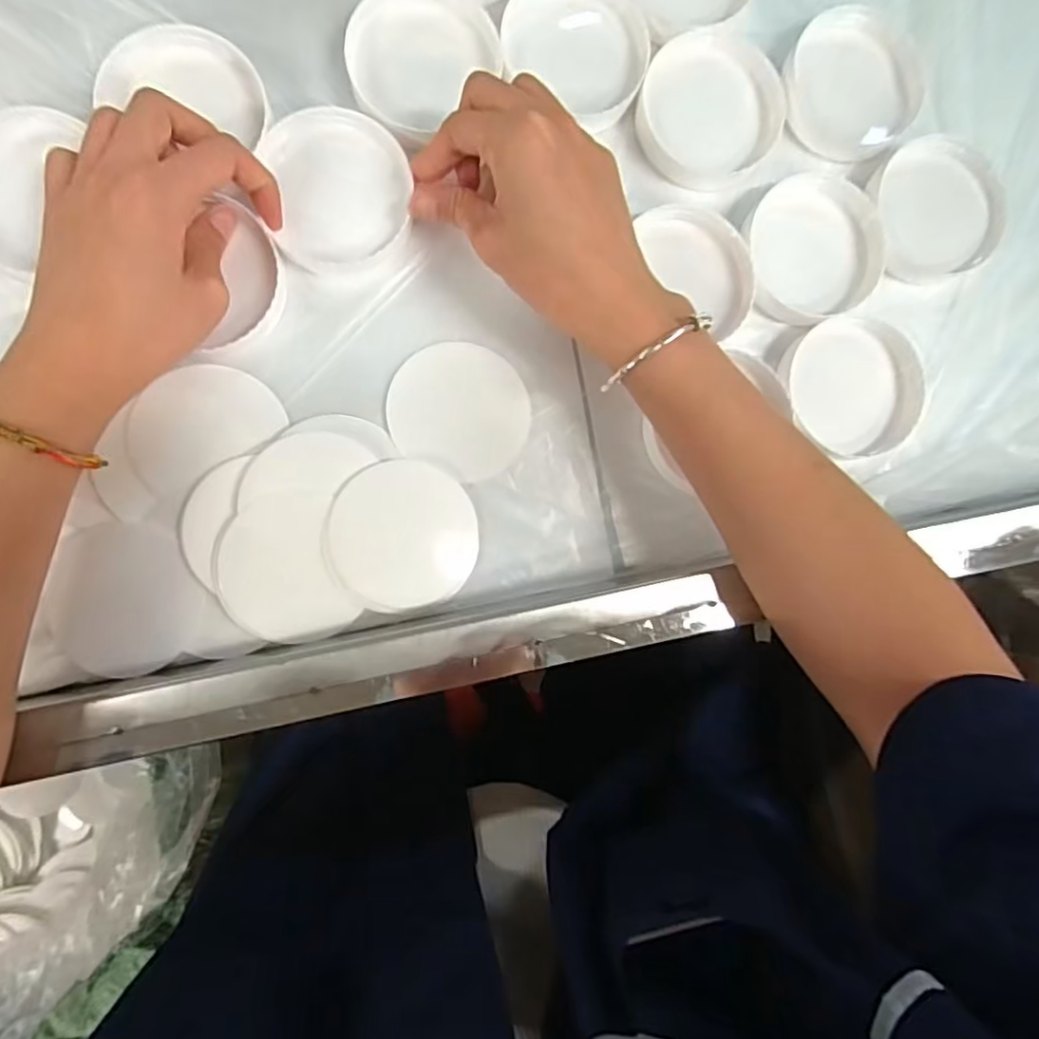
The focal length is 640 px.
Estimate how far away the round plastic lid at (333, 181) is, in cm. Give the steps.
Opposite edges: (337, 106), (338, 278)
Actual size ≈ 8.7 cm
Size in pixels = sqrt((338 - 337)^2 + (278 - 106)^2) = 172 px
Depth = focal length * actual size / size in pixels = 640 * 8.7 / 172 = 32.4 cm
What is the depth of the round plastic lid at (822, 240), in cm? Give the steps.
Opposite edges: (812, 173), (812, 325)
Actual size ≈ 8.3 cm
Size in pixels = 325 - 173 = 152 px
Depth = focal length * actual size / size in pixels = 640 * 8.3 / 152 = 34.9 cm
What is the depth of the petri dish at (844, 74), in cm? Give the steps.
Opposite edges: (854, 3), (854, 163)
Actual size ≈ 8.8 cm
Size in pixels = 163 - 3 = 160 px
Depth = focal length * actual size / size in pixels = 640 * 8.8 / 160 = 35.2 cm
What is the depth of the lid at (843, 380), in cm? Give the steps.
Opposite edges: (780, 377), (924, 377)
Actual size ≈ 7.9 cm
Size in pixels = 924 - 780 = 144 px
Depth = focal length * actual size / size in pixels = 640 * 7.9 / 144 = 35.1 cm
